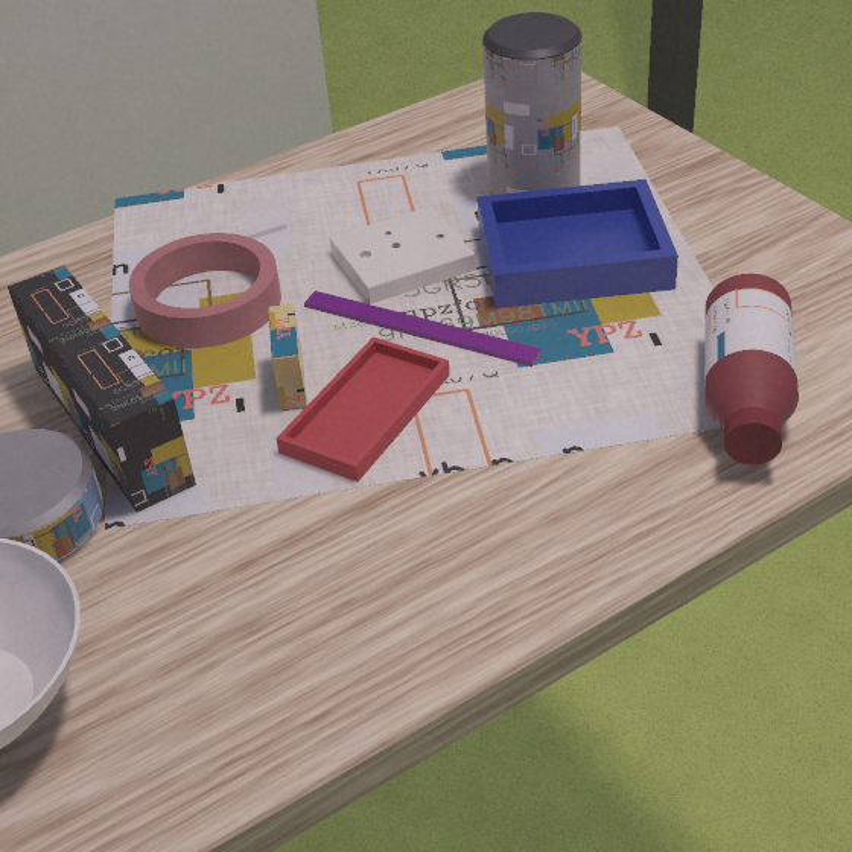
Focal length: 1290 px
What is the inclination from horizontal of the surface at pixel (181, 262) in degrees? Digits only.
90
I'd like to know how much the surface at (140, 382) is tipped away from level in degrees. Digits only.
0
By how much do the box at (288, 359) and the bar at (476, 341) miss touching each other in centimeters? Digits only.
4.5
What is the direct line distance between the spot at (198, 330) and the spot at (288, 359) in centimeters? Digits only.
9.6
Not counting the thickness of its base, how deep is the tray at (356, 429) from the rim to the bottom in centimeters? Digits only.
0.8
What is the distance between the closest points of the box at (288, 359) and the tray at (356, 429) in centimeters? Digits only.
0.7
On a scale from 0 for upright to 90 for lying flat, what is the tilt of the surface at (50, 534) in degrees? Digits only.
0
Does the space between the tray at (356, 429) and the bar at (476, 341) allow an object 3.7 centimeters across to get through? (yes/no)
no
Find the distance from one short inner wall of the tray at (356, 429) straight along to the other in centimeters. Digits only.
9.7
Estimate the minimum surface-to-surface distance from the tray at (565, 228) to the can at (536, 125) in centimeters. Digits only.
1.0
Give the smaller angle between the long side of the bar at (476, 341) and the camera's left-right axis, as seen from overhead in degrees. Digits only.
27
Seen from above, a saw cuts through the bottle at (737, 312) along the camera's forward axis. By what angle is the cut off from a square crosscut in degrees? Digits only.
81
